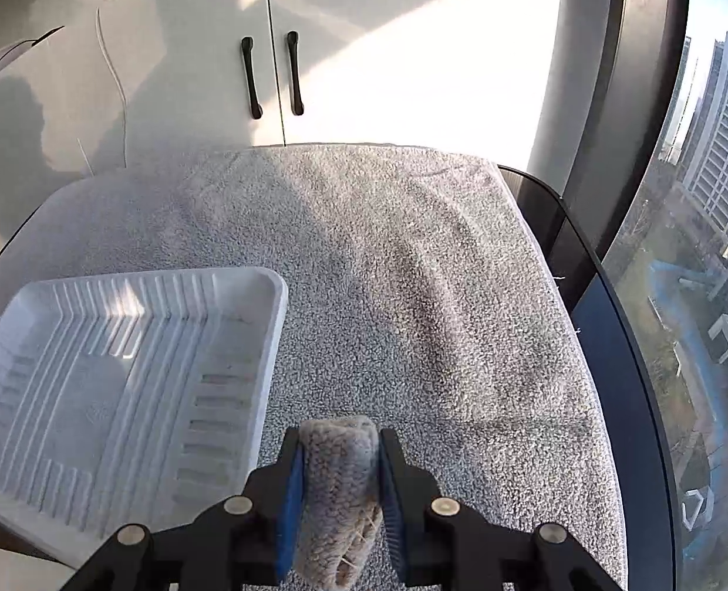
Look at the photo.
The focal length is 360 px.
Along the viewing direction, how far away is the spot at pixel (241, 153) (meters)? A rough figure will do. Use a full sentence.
The spot at pixel (241, 153) sits 0.42 meters from the camera.
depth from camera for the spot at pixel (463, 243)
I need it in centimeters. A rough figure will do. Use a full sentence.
In this image, the depth of the spot at pixel (463, 243) is roughly 29 centimeters.
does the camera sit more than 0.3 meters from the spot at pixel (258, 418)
no
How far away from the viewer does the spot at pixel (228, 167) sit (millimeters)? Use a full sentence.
The camera is separated from the spot at pixel (228, 167) by 396 millimeters.
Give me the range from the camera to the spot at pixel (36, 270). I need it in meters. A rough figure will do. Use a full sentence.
The estimated depth of the spot at pixel (36, 270) from the camera is 0.28 meters.
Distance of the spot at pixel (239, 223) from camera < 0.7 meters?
yes
